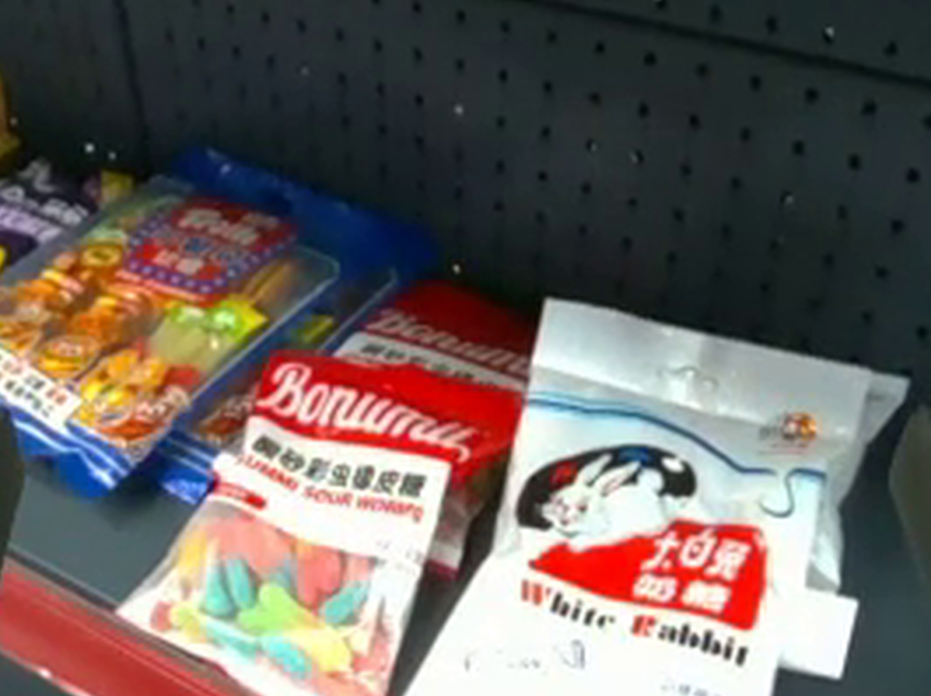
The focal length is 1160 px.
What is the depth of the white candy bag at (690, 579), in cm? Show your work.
Physical span ≈ 12.4 cm
Edge pixels: (501, 518), (807, 618)
Span in pixels = √((807 - 501)² + (618 - 518)²) = 322 px
Distance from the camera = focal length × physical span / span in pixels = 1160 × 12.4 / 322 = 44.7 cm
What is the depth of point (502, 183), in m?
0.610
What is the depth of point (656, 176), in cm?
55.9
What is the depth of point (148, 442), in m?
0.535
